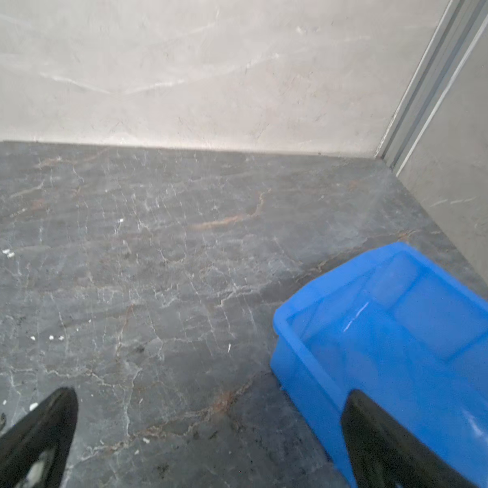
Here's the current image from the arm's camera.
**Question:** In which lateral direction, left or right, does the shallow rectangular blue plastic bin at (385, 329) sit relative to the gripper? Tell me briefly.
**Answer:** Right, that's it.

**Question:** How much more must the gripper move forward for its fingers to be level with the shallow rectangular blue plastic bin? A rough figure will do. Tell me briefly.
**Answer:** Looks like 106 mm.

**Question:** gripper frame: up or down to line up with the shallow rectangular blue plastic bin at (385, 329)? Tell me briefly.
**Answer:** Move the gripper down.

